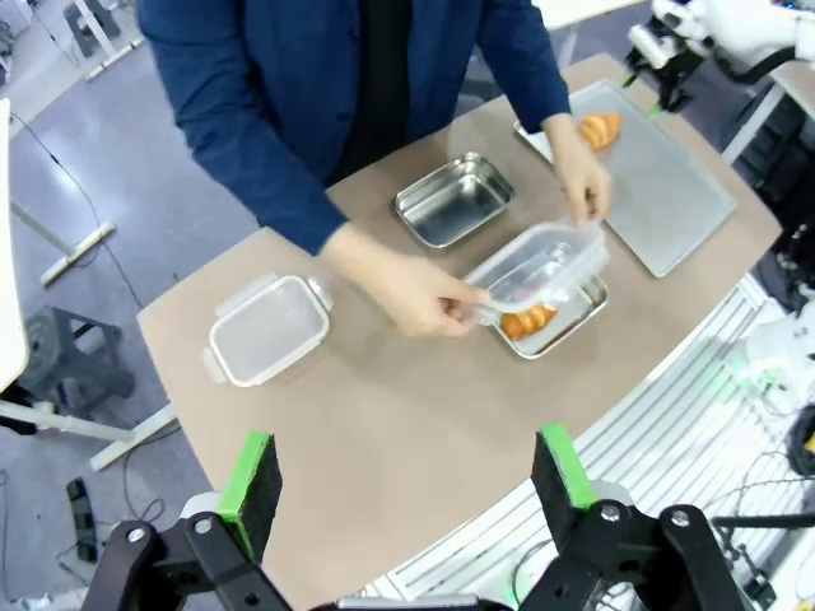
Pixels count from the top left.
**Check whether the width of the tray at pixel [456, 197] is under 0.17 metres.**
yes

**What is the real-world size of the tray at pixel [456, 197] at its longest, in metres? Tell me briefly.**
Probably 0.183 metres.

